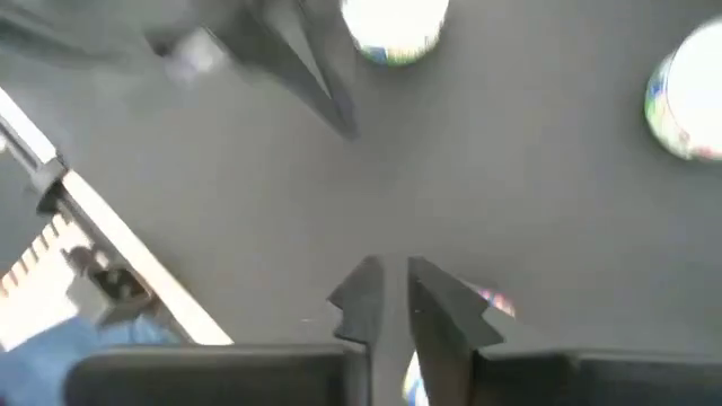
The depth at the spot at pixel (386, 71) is 31 centimeters.
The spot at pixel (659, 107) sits 24 centimeters from the camera.
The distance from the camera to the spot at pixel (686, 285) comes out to 24 centimeters.
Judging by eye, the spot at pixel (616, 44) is 27 centimeters from the camera.
